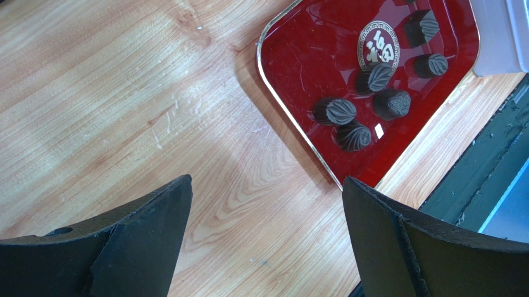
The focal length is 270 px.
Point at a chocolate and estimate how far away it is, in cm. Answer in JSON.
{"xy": [391, 101], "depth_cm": 24.2}
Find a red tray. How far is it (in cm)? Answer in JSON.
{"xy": [311, 42], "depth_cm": 21.3}
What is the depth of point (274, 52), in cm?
20.0
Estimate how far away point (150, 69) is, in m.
0.166
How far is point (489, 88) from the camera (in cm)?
34.7
